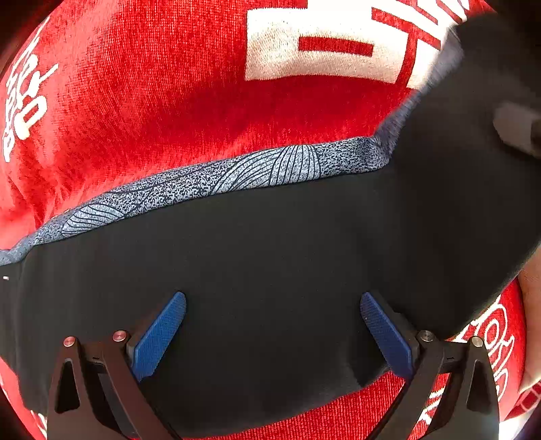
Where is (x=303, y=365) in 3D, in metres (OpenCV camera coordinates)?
(0.019, 0.079, 0.103)

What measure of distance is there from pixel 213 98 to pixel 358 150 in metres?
0.132

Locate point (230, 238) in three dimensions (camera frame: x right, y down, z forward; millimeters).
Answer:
(-27, 5, 138)

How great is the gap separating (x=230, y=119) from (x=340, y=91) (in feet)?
0.365

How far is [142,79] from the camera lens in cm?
11.6

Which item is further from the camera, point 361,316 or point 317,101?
point 317,101

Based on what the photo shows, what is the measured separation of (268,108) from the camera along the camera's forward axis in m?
0.168

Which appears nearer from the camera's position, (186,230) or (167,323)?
(167,323)

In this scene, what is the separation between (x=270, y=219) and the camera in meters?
0.144

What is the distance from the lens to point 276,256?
13.5 cm

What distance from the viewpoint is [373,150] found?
158mm

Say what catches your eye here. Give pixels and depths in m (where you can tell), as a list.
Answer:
- black pants (271, 270): 0.130 m
- blue-grey patterned band (220, 182)
- red blanket (169, 101): 0.142 m

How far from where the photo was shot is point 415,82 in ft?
0.515

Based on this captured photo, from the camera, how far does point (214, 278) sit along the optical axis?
0.127 m

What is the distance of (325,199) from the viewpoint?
0.494ft

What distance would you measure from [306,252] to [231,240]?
0.166 feet

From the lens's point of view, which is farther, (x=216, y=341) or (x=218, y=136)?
(x=218, y=136)

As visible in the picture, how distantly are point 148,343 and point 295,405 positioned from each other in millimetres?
89
